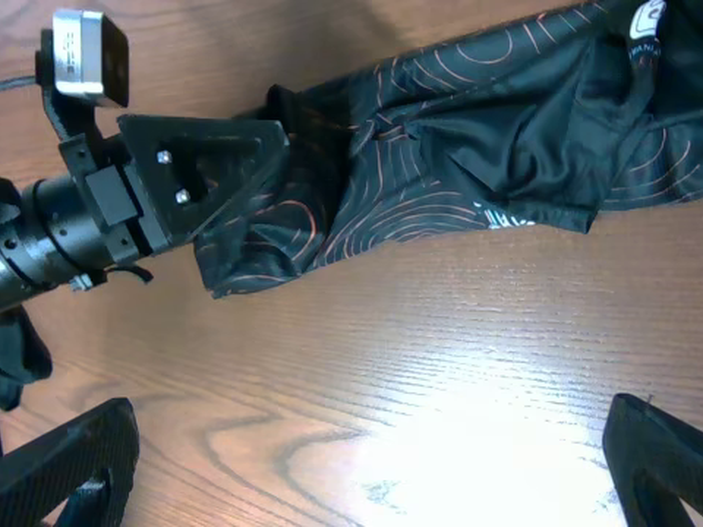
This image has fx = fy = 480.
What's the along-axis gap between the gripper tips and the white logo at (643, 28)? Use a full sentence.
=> The axial distance from the jaws to the white logo at (643, 28) is 208 mm.
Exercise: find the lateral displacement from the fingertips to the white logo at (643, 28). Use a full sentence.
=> The sideways correction needed to align the end effector with the white logo at (643, 28) is 145 mm to the right.
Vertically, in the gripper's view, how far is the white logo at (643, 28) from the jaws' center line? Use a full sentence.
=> According to the wrist camera, the white logo at (643, 28) sits relative to the claw's center line at 80 mm up.
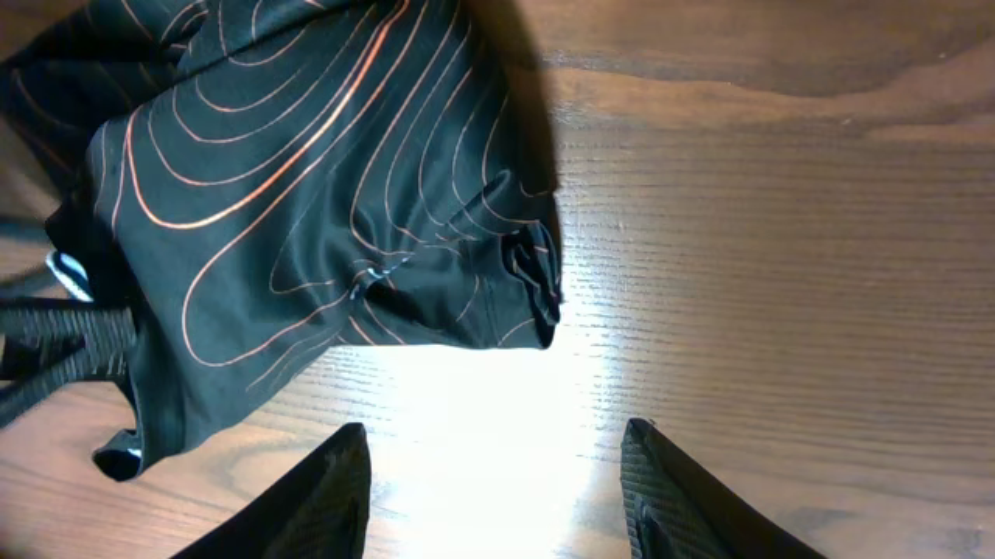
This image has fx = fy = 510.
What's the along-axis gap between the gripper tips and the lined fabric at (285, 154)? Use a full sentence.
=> The axial distance from the jaws to the lined fabric at (285, 154) is 103 mm.
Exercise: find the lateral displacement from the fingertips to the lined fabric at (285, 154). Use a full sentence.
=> The sideways correction needed to align the end effector with the lined fabric at (285, 154) is 72 mm to the left.
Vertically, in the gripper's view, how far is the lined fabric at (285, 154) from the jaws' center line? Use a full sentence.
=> According to the wrist camera, the lined fabric at (285, 154) sits relative to the claw's center line at 38 mm up.
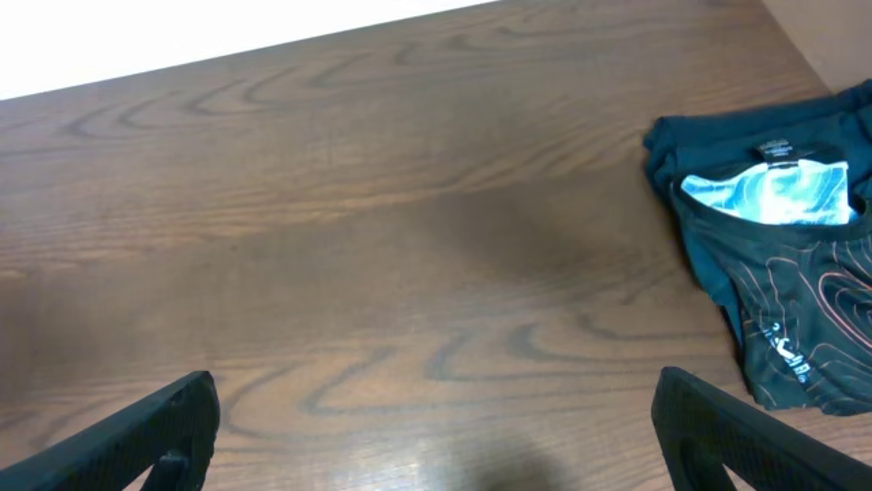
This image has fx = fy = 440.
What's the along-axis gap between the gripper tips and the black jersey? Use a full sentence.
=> The axial distance from the jaws to the black jersey is 283 mm.
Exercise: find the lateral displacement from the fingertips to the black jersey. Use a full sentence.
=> The sideways correction needed to align the end effector with the black jersey is 321 mm to the right.
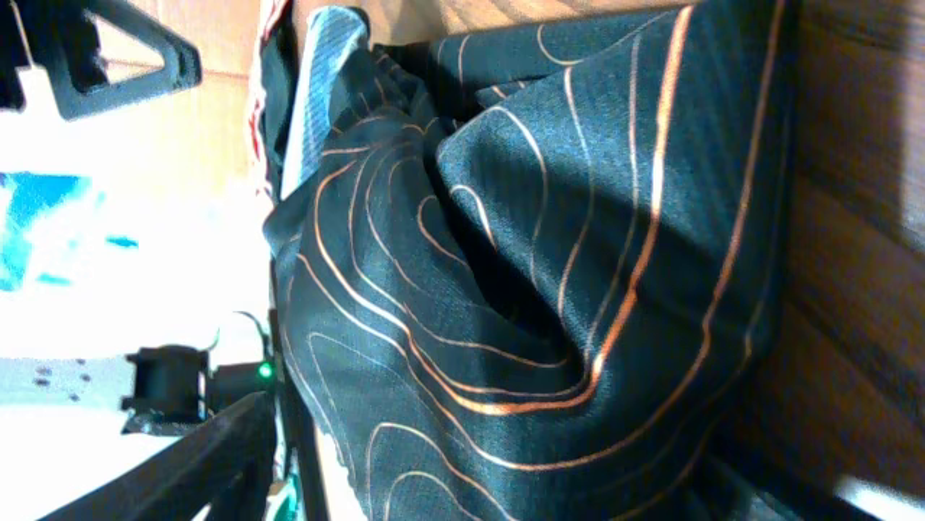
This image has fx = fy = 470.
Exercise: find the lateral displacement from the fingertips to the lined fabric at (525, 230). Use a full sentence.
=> The sideways correction needed to align the end effector with the lined fabric at (525, 230) is 11 mm to the right.
